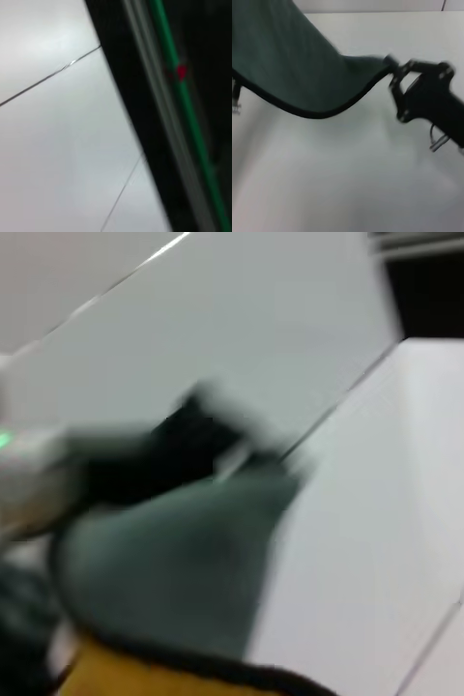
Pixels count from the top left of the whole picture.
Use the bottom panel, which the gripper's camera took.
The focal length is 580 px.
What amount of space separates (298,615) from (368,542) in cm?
13.8

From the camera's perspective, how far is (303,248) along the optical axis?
3.020 feet

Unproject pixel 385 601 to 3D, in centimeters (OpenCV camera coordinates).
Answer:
(18.2, 16.4, 70.5)

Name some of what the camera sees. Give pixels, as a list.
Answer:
- towel (174, 561)

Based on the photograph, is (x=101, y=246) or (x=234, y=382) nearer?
(x=101, y=246)

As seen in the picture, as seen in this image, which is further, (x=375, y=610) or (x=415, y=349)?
(x=415, y=349)

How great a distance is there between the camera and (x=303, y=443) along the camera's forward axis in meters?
1.01

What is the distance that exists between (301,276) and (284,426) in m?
0.24

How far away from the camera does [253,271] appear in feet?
2.85

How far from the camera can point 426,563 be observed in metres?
0.72

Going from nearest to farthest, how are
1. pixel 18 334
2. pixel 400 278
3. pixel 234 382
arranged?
pixel 18 334, pixel 234 382, pixel 400 278

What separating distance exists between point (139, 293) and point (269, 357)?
0.826 ft

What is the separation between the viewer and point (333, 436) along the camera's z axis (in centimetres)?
99.1

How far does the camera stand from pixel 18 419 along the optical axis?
68.3 centimetres

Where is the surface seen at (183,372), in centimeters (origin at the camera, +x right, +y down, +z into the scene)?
(-6.9, -12.8, 82.1)

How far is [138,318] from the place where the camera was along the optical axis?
0.76 metres

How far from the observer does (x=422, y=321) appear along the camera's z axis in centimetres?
249.2

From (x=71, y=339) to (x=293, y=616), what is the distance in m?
0.44
